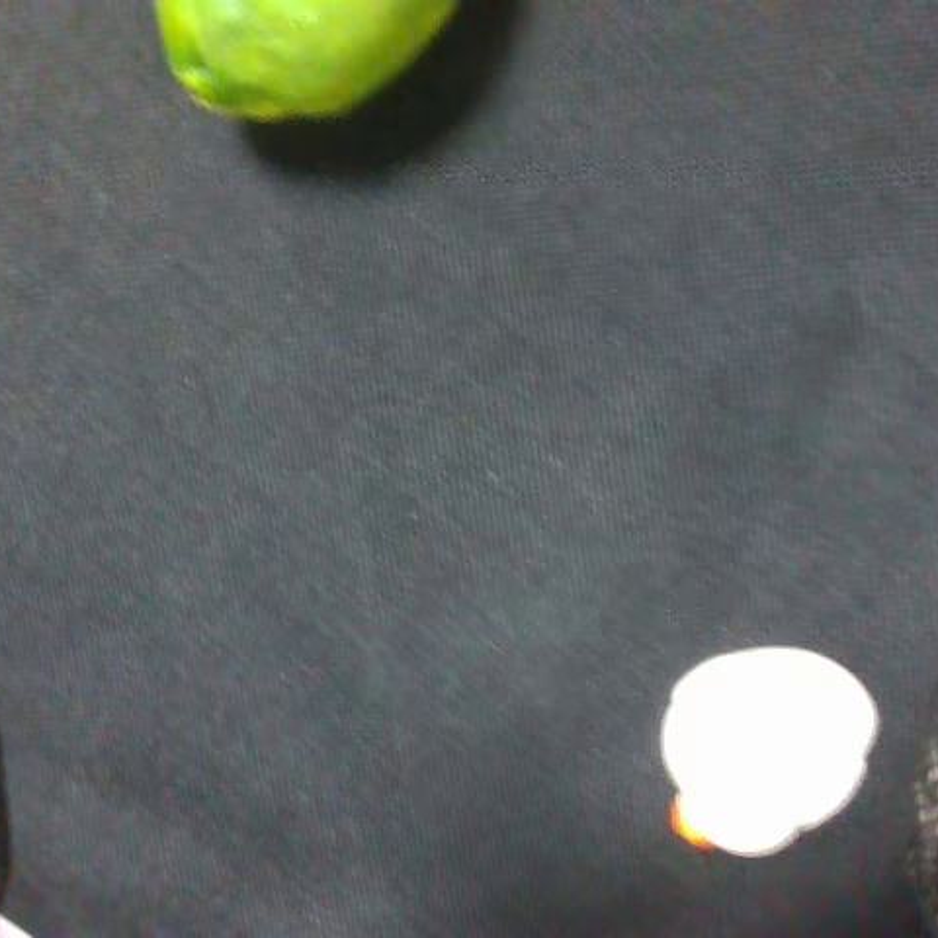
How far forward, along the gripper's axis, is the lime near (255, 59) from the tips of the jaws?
To be level with the lime near (255, 59), the gripper must still advance 5.9 inches.

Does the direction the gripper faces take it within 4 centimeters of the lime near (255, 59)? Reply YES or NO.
NO

